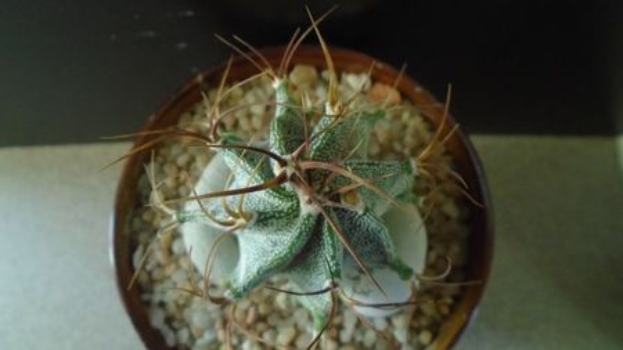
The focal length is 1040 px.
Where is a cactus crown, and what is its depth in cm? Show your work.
Location: (298, 199)
Edge pixels: (193, 252), (411, 161)
Size in pixels = sqrt((411 - 193)^2 + (252 - 161)^2) = 236 px
Physical size: about 6.0 cm
Depth = focal length * physical size / size in pixels = 1040 * 6.0 / 236 = 26.4 cm
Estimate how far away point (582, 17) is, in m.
0.336
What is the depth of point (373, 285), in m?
0.296
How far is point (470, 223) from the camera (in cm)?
32.9
